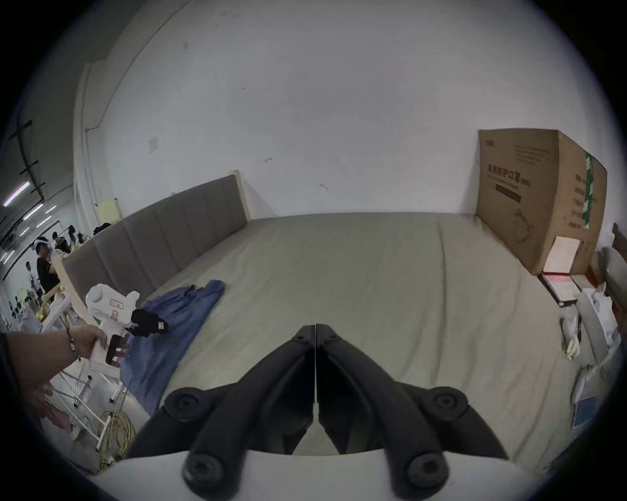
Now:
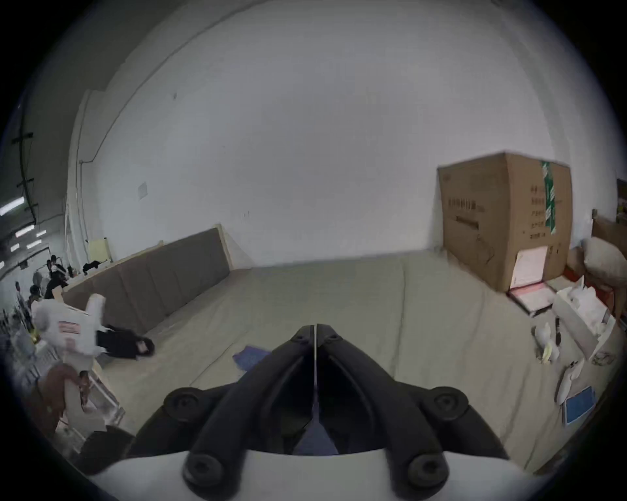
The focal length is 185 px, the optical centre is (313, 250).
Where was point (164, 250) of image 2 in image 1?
[175, 201]
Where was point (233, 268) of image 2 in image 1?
[250, 219]
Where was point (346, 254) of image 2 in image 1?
[375, 209]
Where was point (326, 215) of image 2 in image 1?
[357, 164]
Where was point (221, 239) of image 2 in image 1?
[239, 187]
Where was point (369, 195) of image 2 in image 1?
[405, 147]
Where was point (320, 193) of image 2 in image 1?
[352, 140]
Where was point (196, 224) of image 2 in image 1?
[210, 173]
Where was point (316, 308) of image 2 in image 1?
[348, 264]
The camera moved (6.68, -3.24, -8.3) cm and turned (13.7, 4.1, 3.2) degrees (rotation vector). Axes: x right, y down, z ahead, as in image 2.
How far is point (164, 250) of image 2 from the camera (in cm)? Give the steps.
In image 1: (175, 201)
Lens distortion: too large to triangulate
Depth ≈ 79.2 cm
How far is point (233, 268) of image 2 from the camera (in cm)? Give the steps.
In image 1: (250, 219)
Lens distortion: small
With the camera's turn undone = (250, 219) rotated by (-13.7, -4.1, -3.2) degrees = (235, 267)
Parallax in x = 235 - 233 = 2 px, too small to triangulate
Depth ≈ 137.1 cm
